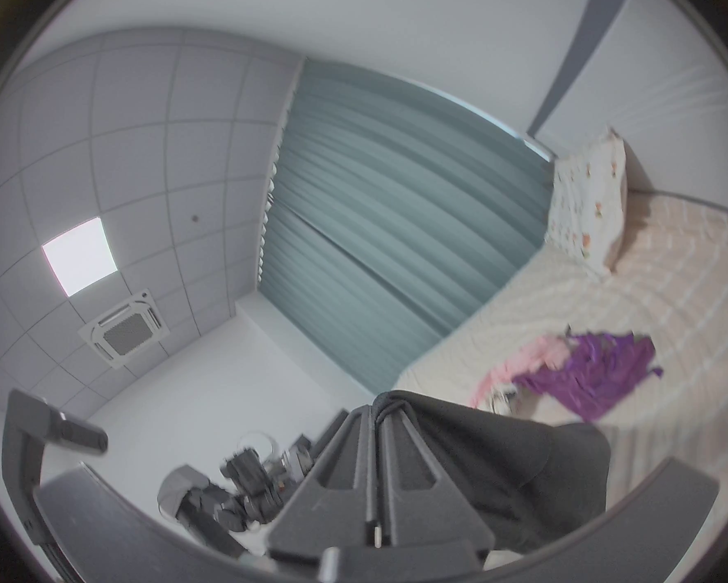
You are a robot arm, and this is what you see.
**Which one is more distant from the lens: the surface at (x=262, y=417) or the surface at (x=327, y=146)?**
the surface at (x=262, y=417)

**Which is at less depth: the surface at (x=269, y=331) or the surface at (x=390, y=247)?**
the surface at (x=390, y=247)

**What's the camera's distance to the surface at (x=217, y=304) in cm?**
287 cm

